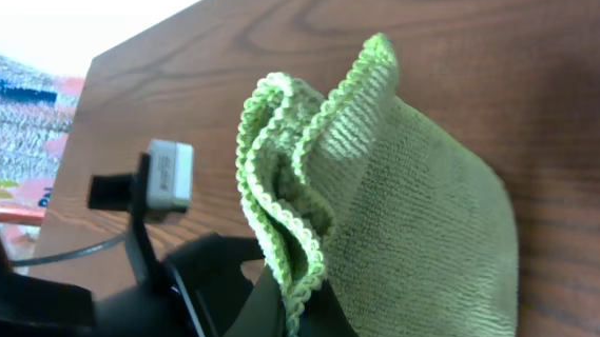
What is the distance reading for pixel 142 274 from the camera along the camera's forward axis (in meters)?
0.176

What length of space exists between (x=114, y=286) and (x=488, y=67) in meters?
0.482

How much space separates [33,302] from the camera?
5.11 inches

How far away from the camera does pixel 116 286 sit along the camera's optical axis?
1.442 feet

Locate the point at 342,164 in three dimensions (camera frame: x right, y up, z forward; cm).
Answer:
(1.2, 0.1, 10.1)

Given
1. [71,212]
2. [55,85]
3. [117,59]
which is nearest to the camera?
[71,212]

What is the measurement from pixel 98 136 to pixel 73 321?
0.582 metres

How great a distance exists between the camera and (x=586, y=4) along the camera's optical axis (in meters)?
0.196

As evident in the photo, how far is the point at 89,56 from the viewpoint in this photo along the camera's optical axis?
83.2 cm

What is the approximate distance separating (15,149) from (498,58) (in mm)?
1168

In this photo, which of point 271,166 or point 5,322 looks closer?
point 271,166

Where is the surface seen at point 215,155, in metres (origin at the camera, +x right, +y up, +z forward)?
(-0.094, 0.015, 0.378)

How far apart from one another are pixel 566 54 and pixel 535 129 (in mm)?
47

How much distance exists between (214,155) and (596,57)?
32.4 cm

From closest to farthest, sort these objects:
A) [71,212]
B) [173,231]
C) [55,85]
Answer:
[173,231], [71,212], [55,85]

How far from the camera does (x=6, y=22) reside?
0.769 meters

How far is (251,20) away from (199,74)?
0.330 ft

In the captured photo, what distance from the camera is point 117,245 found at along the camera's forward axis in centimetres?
46.6

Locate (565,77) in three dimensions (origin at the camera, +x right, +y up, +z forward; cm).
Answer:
(15.0, 5.2, 19.4)

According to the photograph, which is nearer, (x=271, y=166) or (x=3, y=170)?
(x=271, y=166)

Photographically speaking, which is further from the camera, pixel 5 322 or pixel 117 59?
pixel 117 59

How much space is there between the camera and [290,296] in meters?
0.073

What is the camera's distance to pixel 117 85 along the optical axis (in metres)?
0.633
